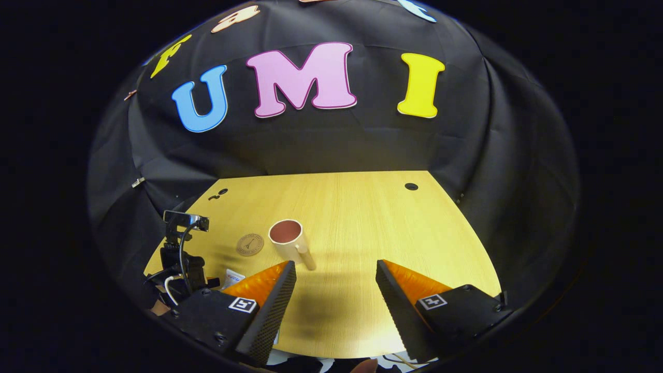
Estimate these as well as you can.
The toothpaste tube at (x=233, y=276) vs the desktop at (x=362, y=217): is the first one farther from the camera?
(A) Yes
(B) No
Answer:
(B)
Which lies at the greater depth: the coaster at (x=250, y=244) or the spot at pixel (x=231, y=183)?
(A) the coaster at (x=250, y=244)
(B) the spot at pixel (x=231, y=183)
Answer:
(B)
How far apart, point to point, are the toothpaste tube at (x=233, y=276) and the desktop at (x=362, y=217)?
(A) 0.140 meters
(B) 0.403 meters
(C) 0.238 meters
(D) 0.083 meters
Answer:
(B)
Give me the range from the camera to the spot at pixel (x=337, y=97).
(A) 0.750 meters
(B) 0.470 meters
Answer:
(B)
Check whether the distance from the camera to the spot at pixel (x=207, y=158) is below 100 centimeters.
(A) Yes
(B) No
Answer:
(A)
